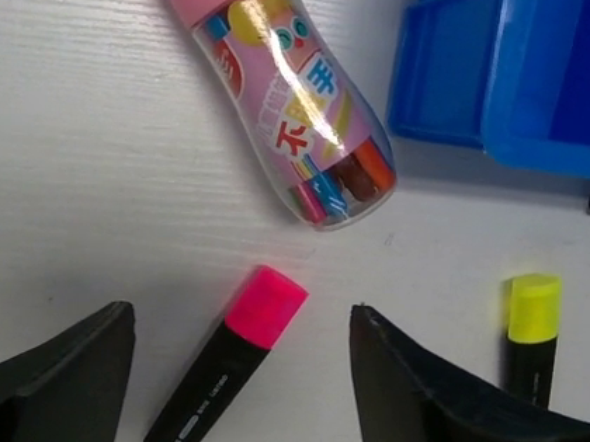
The camera is separated from the surface at [544, 434] by 6.5 centimetres.
Depth-wise, of the surface at [238, 20] and the surface at [419, 192], the nearer is the surface at [238, 20].
The distance between the lens and the surface at [181, 83] is 23.1 centimetres.
From the look of it, the surface at [211, 138] is 23.9 centimetres from the camera.
The surface at [309, 198] sits 21.8 centimetres from the camera.
The distance separating the surface at [238, 20] and the surface at [309, 198] is roughly 7.0 centimetres.
In the real scene, the surface at [211, 138] and the surface at [181, 83] are separated by 2.6 centimetres, point to point.
